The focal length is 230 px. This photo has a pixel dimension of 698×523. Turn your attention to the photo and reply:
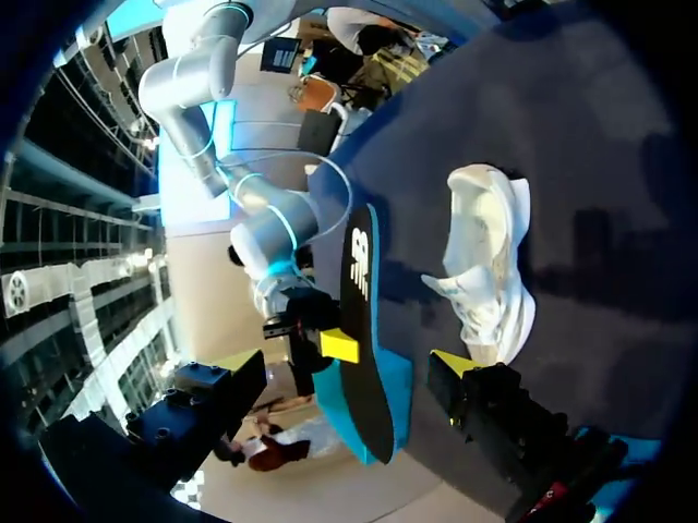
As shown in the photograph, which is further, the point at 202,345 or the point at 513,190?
the point at 202,345

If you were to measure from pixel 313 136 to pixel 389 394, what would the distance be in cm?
157.6

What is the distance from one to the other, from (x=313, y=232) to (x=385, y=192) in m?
0.217

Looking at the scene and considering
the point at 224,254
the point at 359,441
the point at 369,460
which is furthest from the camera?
the point at 224,254

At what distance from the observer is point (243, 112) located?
1642 mm

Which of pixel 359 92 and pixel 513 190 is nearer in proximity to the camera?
pixel 513 190

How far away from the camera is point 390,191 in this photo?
518mm

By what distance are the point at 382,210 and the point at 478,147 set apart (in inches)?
11.76

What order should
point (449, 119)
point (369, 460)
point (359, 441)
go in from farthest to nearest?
1. point (359, 441)
2. point (369, 460)
3. point (449, 119)

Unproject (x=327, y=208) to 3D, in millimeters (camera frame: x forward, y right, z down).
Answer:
(865, -75, -224)

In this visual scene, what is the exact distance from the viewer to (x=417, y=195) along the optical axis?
441 millimetres

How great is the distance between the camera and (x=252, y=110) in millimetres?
1676

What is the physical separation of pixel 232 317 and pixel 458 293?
2534 millimetres

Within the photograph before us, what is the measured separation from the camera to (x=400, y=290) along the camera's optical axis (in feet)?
1.713

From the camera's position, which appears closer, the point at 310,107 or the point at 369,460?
the point at 369,460

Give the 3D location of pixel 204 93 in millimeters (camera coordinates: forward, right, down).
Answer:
(253, -246, -300)

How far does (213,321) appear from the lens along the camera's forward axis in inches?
85.76

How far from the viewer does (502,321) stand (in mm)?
227

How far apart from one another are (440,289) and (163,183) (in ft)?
6.742

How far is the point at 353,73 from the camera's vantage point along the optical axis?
182.8cm

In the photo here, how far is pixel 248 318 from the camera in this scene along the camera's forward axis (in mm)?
2357

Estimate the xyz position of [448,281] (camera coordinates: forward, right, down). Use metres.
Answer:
(0.201, 0.095, 0.014)

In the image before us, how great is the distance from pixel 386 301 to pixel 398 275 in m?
0.089
